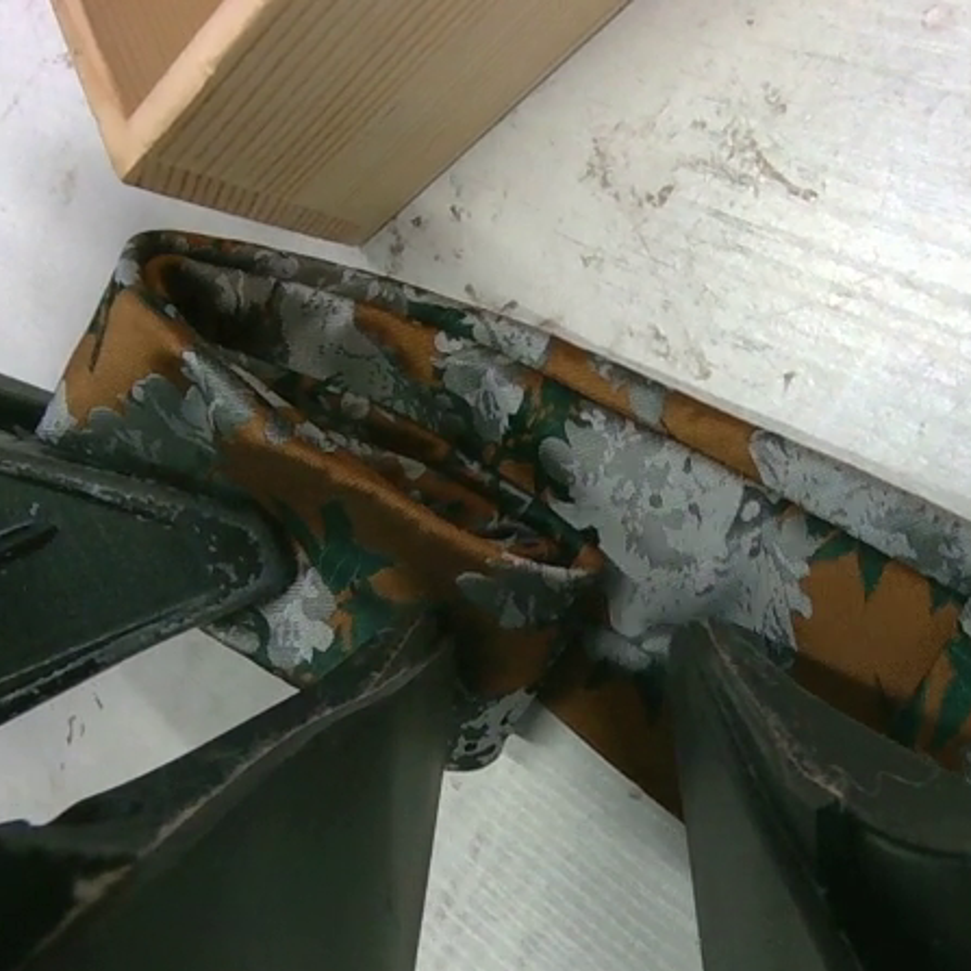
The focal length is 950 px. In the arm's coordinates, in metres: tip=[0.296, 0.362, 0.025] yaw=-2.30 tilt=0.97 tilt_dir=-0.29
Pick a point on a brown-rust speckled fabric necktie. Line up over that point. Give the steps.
Brown-rust speckled fabric necktie: pixel (487, 478)
Where the gripper would land: (560, 635)
Offset right in the image ≈ -0.017 m
Offset up in the image ≈ 0.025 m
Image right, in the arm's axes = (cos(yaw), sin(yaw)) = (cos(-2.30), sin(-2.30)) = (-0.666, -0.746)
Image up, in the arm's axes = (-sin(yaw), cos(yaw)) = (0.746, -0.666)
Move = offset right × image right + offset up × image up = -0.017 × (-0.666, -0.746) + 0.025 × (0.746, -0.666) = (0.030, -0.004) m
New position = tip + move = (0.296, 0.362) + (0.030, -0.004) = (0.326, 0.358) m
Length of the move = √(0.030² + (-0.004)²) = 0.030 m
Lined up before the move (within 0.02 m)? 0.030 ≥ 0.02, so no
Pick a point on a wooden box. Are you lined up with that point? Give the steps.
Wooden box: pixel (289, 109)
Where the gripper would land: (560, 635)
Offset right in the image ≈ -0.038 m
Offset up in the image ≈ 0.083 m
Image right, in the arm's axes = (cos(yaw), sin(yaw)) = (cos(-2.30), sin(-2.30)) = (-0.666, -0.746)
Image up, in the arm's axes = (-sin(yaw), cos(yaw)) = (0.746, -0.666)
Move = offset right × image right + offset up × image up = -0.038 × (-0.666, -0.746) + 0.083 × (0.746, -0.666) = (0.087, -0.027) m
New position = tip + move = (0.296, 0.362) + (0.087, -0.027) = (0.383, 0.335) m
Length of the move = √(0.087² + (-0.027)²) = 0.091 m
Lined up (within 0.02 m)? 0.091 ≥ 0.02, so no
